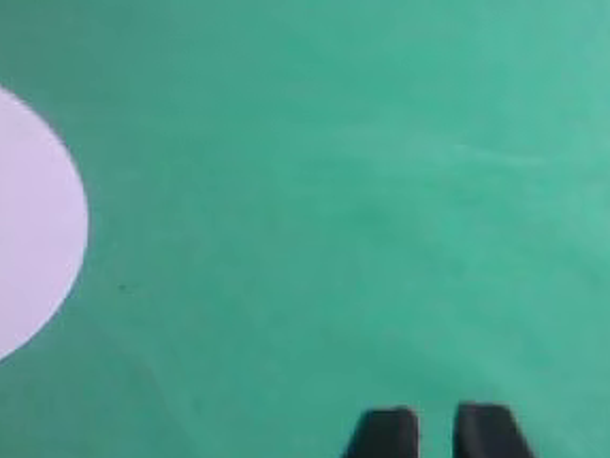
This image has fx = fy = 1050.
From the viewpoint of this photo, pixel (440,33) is 44 centimeters away.
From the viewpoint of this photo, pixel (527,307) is 36 centimeters away.
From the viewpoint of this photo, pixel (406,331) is 35 centimeters away.
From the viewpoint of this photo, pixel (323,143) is 39 centimeters away.
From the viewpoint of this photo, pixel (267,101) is 39 centimeters away.
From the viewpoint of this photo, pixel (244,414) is 32 centimeters away.
